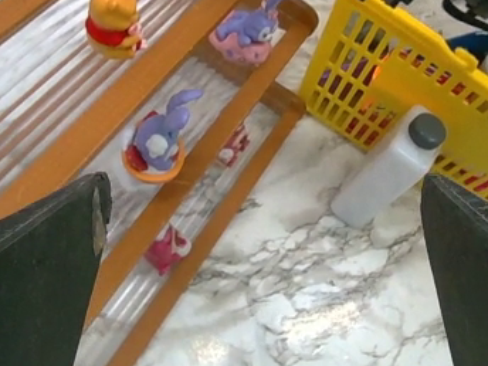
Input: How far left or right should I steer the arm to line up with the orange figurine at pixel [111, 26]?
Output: Lining my fingers up with the orange figurine at pixel [111, 26] takes a sideways move of 92 mm left.
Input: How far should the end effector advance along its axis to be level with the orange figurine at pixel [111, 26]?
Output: Projected onto the approach axis, the distance from the fingertips to the orange figurine at pixel [111, 26] comes to 157 mm.
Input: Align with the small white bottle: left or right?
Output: For alignment with the small white bottle, the direction of travel is right.
